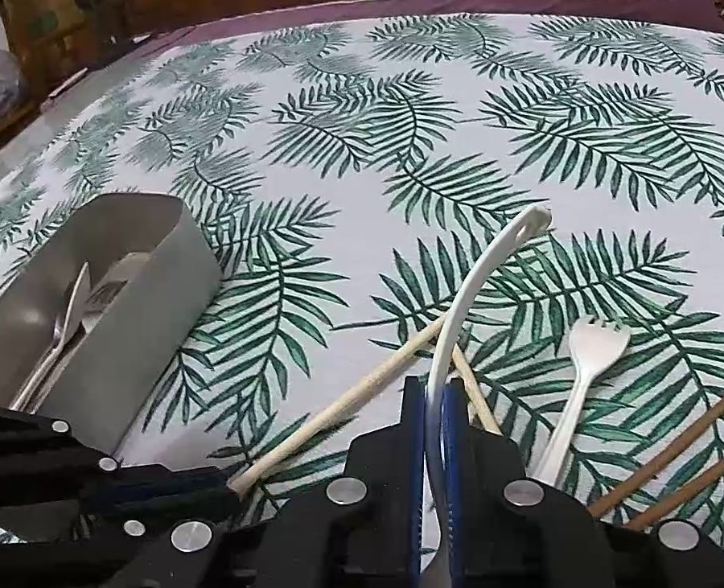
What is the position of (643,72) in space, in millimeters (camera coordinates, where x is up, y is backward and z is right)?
(204, -369, 253)

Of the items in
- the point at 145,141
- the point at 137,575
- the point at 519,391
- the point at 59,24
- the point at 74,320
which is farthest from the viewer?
the point at 59,24

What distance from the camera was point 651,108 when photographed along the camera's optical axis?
0.324m

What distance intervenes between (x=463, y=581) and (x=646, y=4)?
1157mm

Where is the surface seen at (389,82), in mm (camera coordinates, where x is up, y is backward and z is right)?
(200, -440, 22)

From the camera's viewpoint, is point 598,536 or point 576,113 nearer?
point 598,536

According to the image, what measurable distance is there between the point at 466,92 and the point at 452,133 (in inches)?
2.94

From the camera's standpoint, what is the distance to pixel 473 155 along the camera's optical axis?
327mm

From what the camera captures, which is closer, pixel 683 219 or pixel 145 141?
pixel 683 219

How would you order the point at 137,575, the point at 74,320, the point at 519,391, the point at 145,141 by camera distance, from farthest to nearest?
the point at 145,141, the point at 74,320, the point at 519,391, the point at 137,575

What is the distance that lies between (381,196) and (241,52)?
488 millimetres

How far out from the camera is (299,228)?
0.316 meters

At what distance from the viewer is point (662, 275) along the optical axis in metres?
0.217

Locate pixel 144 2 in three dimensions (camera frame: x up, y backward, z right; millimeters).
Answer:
(1173, -1659, -951)

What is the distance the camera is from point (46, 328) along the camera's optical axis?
296 millimetres

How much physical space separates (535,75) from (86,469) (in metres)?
0.442

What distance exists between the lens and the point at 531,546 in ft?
0.228

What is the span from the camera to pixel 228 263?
1.016ft

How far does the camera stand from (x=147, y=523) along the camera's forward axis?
15.1 centimetres

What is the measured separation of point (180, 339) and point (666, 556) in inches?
10.09

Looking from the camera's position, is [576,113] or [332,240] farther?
[576,113]

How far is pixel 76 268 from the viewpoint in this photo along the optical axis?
1.032 feet

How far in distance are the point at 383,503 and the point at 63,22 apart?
7.137 feet
